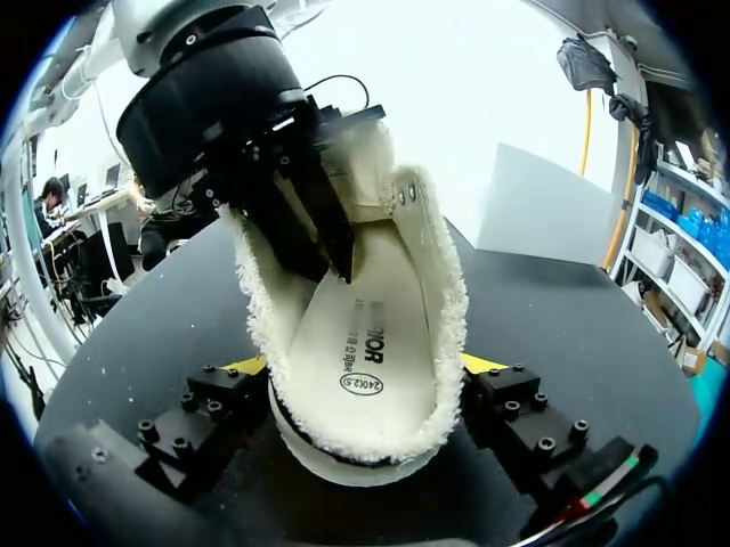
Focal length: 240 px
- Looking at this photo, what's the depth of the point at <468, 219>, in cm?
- ~31.0 cm
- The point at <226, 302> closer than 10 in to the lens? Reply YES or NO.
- YES
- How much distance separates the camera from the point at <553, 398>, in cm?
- ~10.1 cm
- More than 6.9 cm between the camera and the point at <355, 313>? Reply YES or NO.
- YES
